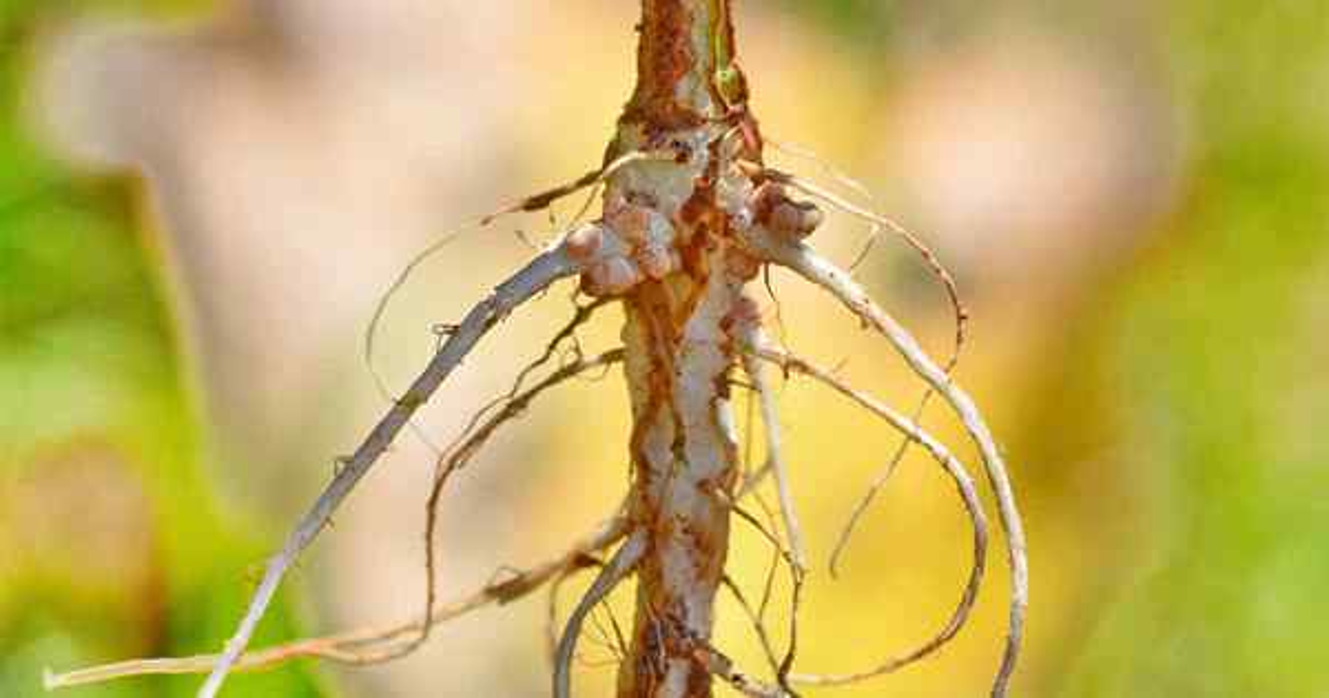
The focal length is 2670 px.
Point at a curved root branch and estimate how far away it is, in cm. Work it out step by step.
Pixel: (472, 448)
Endpoints: (397, 654), (619, 349)
Size in the image = sqrt((619 - 397)^2 + (654 - 349)^2) = 377 px
True size: about 2.7 cm
Distance = focal length * true size / size in the image = 2670 * 2.7 / 377 = 19.1 cm
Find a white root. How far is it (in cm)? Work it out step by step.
Pixel: (774, 442)
Endpoints: (747, 322), (800, 568)
Size in the image = sqrt((800 - 747)^2 + (568 - 322)^2) = 252 px
True size: about 1.8 cm
Distance = focal length * true size / size in the image = 2670 * 1.8 / 252 = 19.1 cm
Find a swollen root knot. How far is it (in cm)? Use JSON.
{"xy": [625, 249], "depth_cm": 18.1}
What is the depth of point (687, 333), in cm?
18.6
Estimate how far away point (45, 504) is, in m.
0.245
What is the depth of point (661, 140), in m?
0.181
